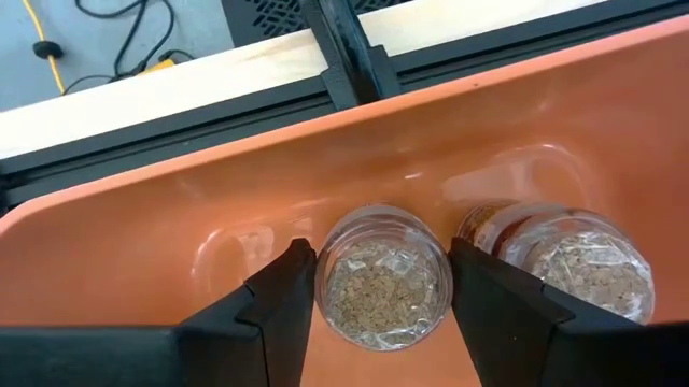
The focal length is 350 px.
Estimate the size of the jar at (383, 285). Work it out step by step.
True span ~ 4.0 cm
Edges: (383, 205), (383, 349)
Span in pixels = 349 - 205 = 144 px
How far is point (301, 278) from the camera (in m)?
0.082
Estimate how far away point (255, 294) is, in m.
0.070
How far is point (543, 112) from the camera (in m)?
0.099
